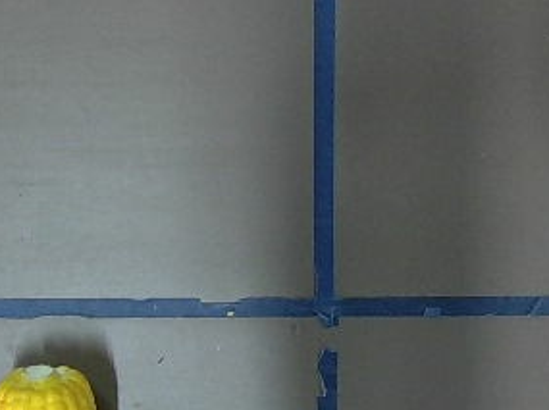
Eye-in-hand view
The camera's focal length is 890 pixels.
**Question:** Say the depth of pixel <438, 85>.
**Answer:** Its depth is about 43.1 centimetres.

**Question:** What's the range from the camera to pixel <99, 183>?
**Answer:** Estimated at 43.4 centimetres.

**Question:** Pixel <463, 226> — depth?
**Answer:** I'd say 44.2 centimetres.

